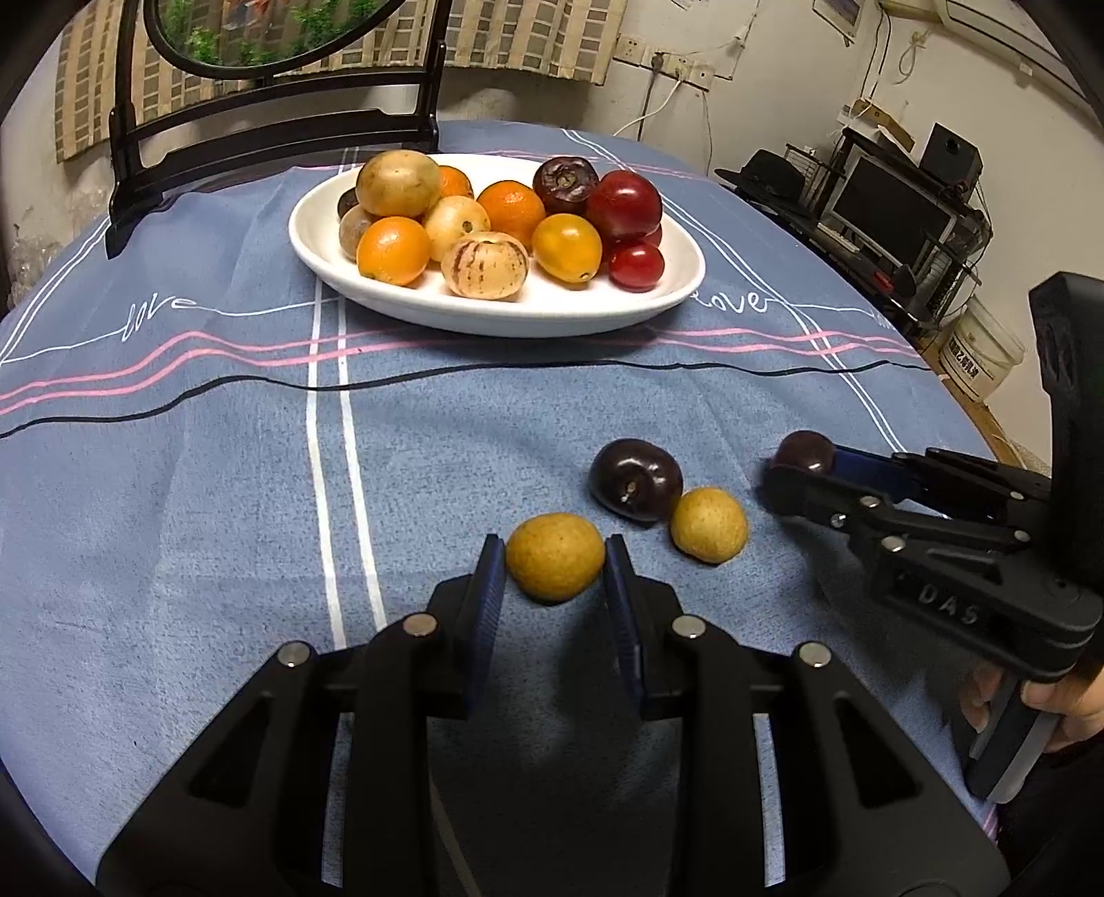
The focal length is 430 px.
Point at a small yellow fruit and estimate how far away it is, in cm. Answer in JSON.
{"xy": [553, 555], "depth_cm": 11.0}
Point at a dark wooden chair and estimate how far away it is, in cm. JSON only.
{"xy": [277, 131], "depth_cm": 27.2}
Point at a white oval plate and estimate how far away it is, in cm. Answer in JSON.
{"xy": [662, 304], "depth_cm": 17.9}
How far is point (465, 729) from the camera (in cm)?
9.2
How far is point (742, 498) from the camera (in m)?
0.163
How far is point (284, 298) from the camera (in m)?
0.187
